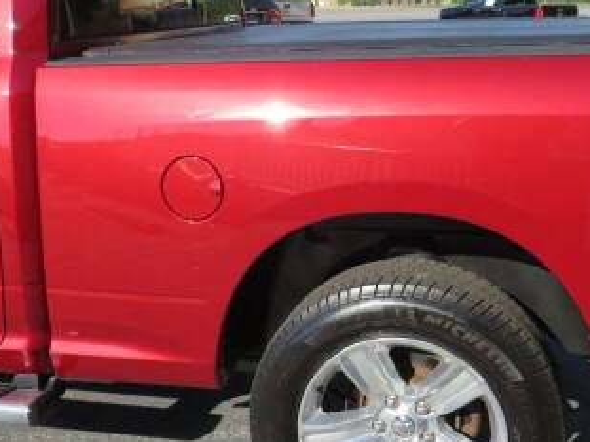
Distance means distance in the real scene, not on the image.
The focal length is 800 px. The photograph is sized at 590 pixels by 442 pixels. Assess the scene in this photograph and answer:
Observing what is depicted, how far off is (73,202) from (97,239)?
132 millimetres

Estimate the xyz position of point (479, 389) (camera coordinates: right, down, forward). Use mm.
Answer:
(518, 474, 2250)

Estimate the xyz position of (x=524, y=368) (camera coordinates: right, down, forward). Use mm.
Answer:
(621, 399, 2156)

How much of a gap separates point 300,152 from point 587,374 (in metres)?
2.18

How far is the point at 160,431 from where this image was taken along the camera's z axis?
329 cm

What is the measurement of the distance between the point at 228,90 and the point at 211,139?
144 mm

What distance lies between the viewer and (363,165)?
213 centimetres

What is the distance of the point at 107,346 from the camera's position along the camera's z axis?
2552 mm

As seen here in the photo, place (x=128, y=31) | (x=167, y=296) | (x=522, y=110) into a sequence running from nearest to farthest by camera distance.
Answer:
(x=522, y=110) → (x=167, y=296) → (x=128, y=31)

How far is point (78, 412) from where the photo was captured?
11.2ft

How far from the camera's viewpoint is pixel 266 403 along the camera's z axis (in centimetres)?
236

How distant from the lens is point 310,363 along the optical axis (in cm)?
230

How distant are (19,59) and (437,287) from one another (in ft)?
4.67

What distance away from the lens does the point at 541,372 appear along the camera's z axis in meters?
2.16

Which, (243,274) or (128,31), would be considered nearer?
(243,274)

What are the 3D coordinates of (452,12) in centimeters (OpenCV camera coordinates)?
(539, -714, 2700)

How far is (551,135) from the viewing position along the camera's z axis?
199 centimetres

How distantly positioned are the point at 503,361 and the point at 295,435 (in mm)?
648

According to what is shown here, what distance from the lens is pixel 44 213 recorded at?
2.43 metres

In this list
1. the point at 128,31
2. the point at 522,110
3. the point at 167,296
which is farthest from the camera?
the point at 128,31

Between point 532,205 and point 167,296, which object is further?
point 167,296

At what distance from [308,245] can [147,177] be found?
0.57m

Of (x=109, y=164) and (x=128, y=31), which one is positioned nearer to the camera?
(x=109, y=164)
